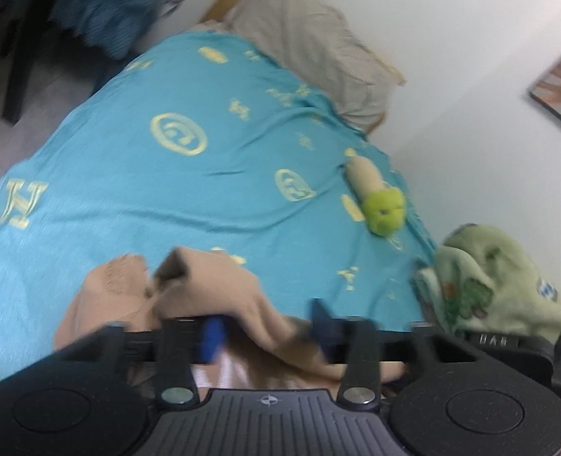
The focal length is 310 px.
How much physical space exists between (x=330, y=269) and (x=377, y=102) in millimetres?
940

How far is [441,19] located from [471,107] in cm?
43.4

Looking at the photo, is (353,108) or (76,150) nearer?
(76,150)

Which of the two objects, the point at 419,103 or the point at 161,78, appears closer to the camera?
the point at 161,78

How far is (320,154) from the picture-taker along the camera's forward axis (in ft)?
2.245

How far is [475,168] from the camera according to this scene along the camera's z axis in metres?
1.086

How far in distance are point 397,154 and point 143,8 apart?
1.254m

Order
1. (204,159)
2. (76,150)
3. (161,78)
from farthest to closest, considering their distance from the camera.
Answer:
(161,78), (204,159), (76,150)

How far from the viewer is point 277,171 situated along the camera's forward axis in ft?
1.568

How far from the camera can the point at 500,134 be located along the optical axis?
1.026 metres

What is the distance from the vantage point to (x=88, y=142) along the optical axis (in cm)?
26.2

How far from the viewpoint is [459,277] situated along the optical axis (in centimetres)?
55.6

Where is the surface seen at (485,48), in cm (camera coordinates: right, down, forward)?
(98.6, -85.7, 104.8)

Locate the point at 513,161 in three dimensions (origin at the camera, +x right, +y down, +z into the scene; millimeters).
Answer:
(925, -265, 951)

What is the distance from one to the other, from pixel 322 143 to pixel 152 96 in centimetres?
45.8

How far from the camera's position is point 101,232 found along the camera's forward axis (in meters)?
0.216

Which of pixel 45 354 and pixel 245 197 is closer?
pixel 45 354

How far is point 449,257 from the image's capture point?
0.590 metres

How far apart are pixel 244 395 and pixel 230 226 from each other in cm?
26.0

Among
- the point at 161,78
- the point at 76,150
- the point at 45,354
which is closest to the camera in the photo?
the point at 45,354

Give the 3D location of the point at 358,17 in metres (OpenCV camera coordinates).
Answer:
(0.322, -0.858, 1.024)

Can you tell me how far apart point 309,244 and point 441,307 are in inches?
15.19

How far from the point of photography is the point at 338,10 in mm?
1006
